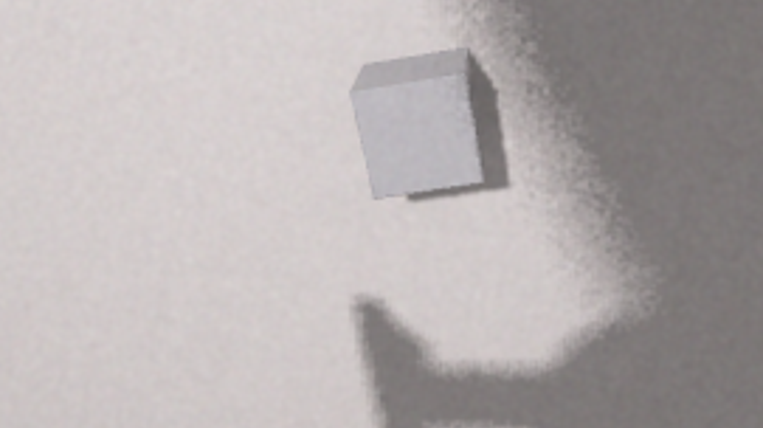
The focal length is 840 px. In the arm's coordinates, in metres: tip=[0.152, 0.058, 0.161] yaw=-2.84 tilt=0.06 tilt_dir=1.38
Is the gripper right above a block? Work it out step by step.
Block: pixel (418, 122)
Where the gripper would land: (422, 119)
Offset right in the picture ≈ -0.002 m
Offset up in the picture ≈ -0.002 m
Picture right, in the arm's axes = (cos(yaw), sin(yaw)) = (cos(-2.84), sin(-2.84)) = (-0.955, -0.297)
Picture up, in the arm's axes = (-sin(yaw), cos(yaw)) = (0.297, -0.955)
Move = offset right × picture right + offset up × picture up = -0.002 × (-0.955, -0.297) + (-0.002) × (0.297, -0.955) = (0.001, 0.003) m
Goal = tip + move = (0.152, 0.058) + (0.001, 0.003) = (0.153, 0.061) m
Length of the move = √(0.001² + 0.003²) = 0.003 m
Lined up (within 0.02 m)? 0.003 < 0.02, so yes
